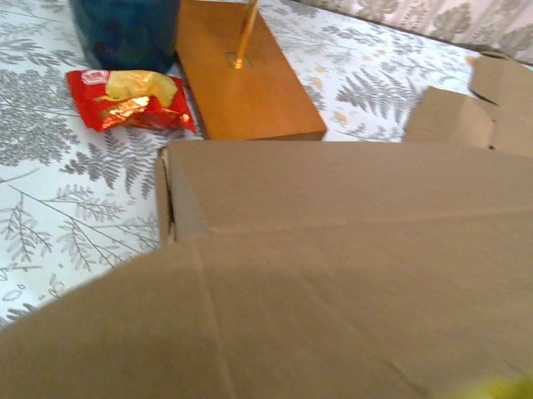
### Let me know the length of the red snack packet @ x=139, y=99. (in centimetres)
approximately 8.4 centimetres

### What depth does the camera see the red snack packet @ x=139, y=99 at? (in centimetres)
approximately 25.5 centimetres

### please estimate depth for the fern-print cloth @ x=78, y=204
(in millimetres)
approximately 232 millimetres

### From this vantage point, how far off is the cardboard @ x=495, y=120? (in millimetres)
approximately 436 millimetres

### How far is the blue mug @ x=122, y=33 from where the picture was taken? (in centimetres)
approximately 25.6 centimetres

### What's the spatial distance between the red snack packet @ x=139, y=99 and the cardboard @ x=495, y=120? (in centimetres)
approximately 44.8 centimetres

